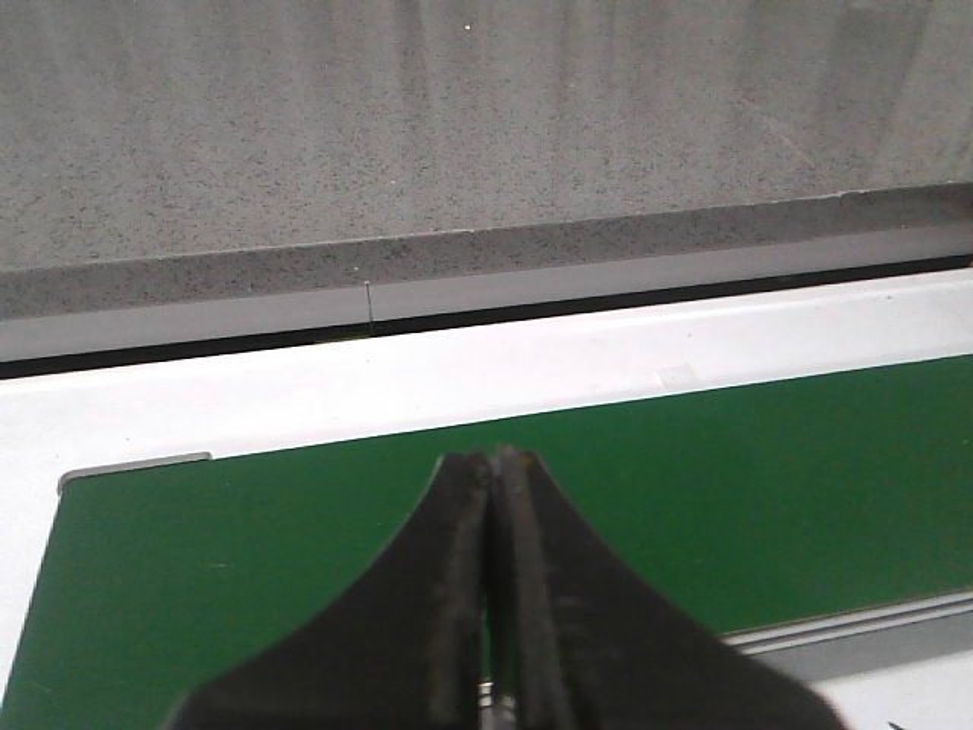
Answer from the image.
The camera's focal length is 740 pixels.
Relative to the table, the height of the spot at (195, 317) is 3 cm.
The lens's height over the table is 39 cm.
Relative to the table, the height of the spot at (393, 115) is 11 cm.
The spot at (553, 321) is 0 cm above the table.
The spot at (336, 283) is 6 cm above the table.
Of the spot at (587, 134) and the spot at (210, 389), the spot at (210, 389) is lower.
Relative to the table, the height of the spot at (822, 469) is 7 cm.
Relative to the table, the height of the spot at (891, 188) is 10 cm.
